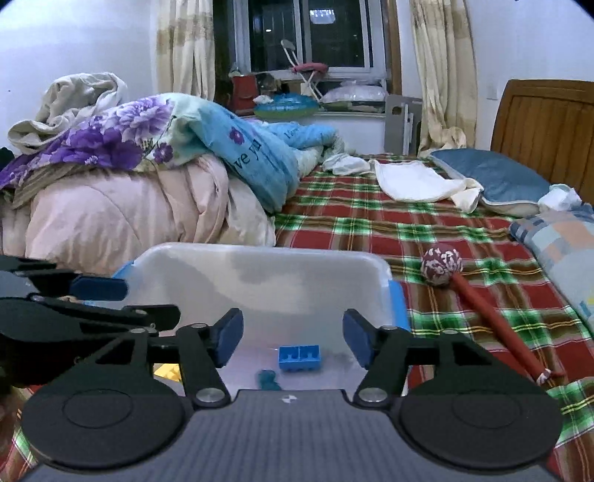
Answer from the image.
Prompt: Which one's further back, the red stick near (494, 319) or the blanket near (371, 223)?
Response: The blanket, by depth.

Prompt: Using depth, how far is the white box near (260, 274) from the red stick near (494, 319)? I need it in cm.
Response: About 34 centimetres apart.

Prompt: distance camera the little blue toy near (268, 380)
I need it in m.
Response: Close to 0.29 metres.

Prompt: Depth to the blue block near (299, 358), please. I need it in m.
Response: 0.30 metres from the camera.

